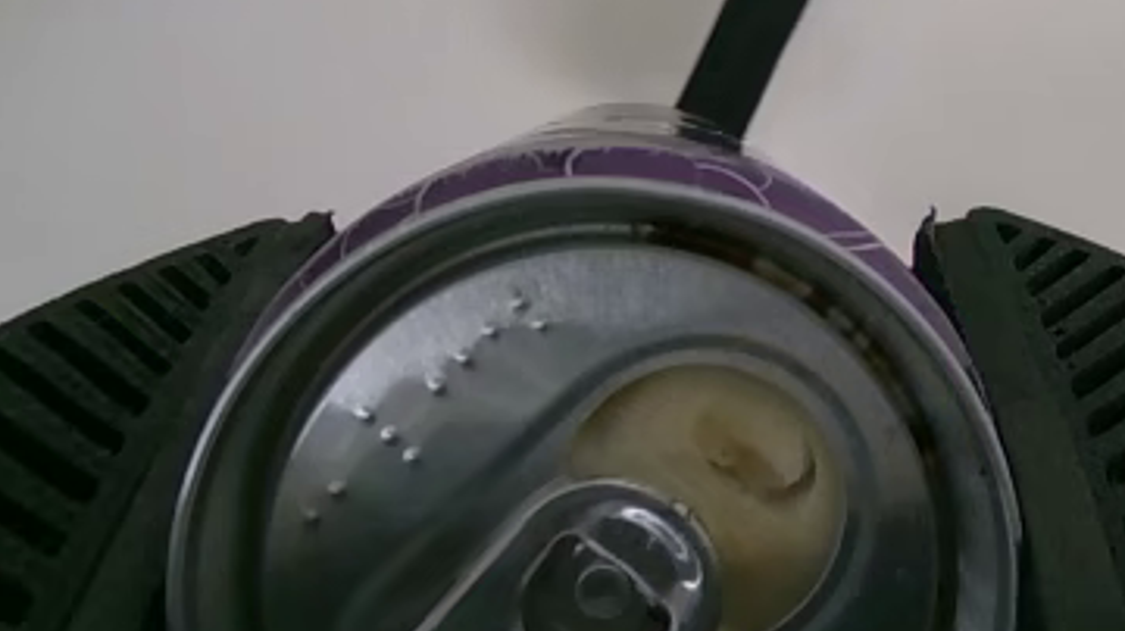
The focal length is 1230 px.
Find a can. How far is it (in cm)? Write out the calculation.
Pixel: (601, 529)
Opposite edges: (179, 513), (1014, 513)
Size in the image = 1014 − 179 = 835 px
Actual size ≈ 5.5 cm
Depth = focal length × actual size / size in the image = 1230 × 5.5 / 835 = 8.1 cm
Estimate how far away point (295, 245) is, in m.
0.11
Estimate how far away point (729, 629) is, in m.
0.08
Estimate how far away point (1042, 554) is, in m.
0.08
